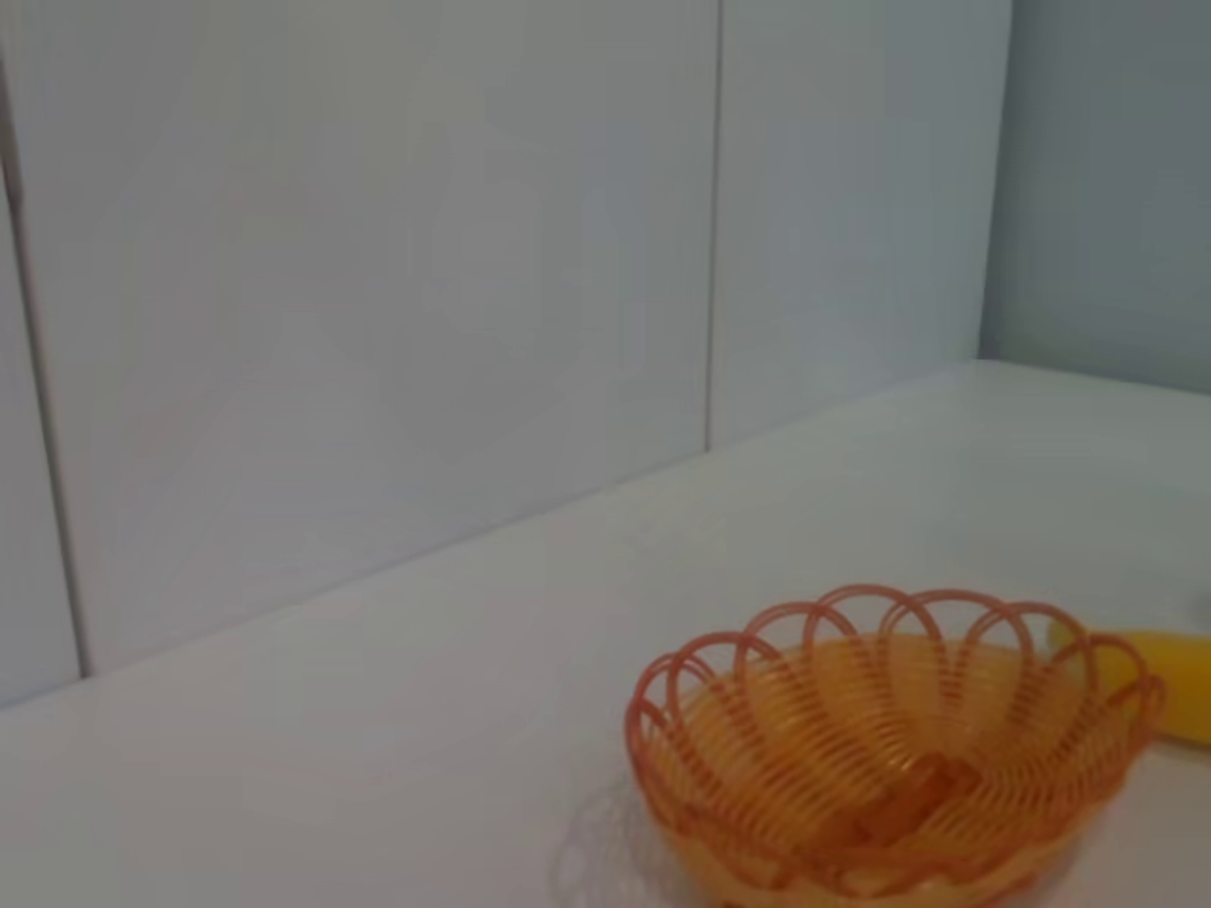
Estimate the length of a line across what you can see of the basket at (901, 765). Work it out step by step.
Actual size ≈ 14.6 cm
Edges: (629, 747), (1143, 747)
Size in pixels = 1143 - 629 = 514 px
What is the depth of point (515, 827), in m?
0.36
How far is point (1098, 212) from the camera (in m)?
0.91
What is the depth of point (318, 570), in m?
0.53
